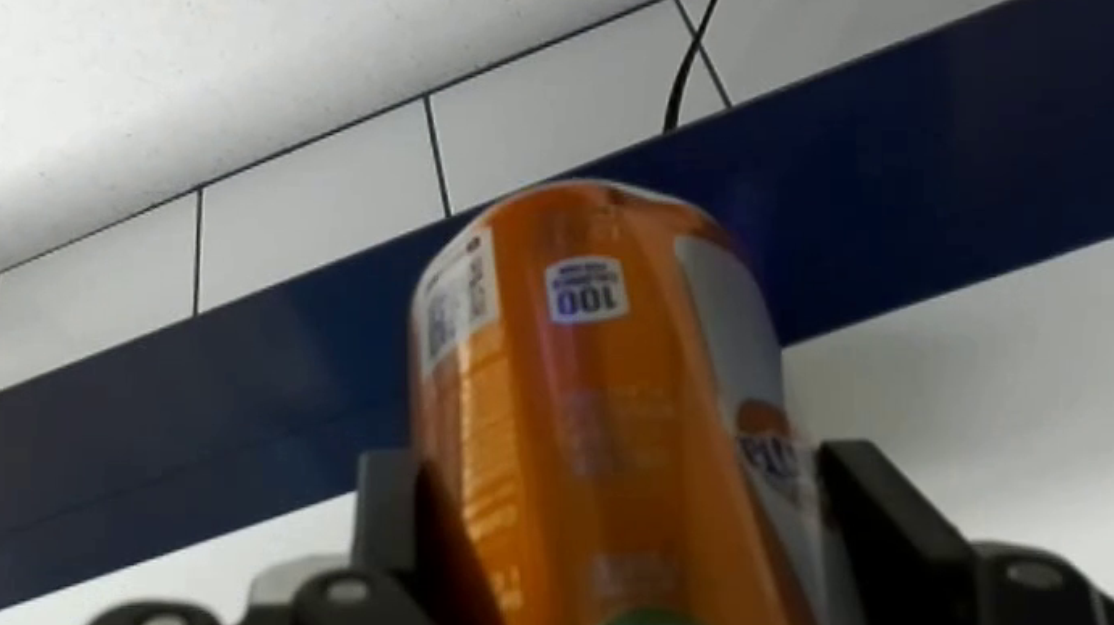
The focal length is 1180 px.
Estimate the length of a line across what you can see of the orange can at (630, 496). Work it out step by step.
True span ≈ 4.7 cm
Edges: (450, 552), (803, 443)
Apparent span = √((803 − 450)² + (552 − 443)²) = 369 px
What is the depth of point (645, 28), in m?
0.871
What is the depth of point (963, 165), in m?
0.234
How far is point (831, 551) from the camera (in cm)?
14.0
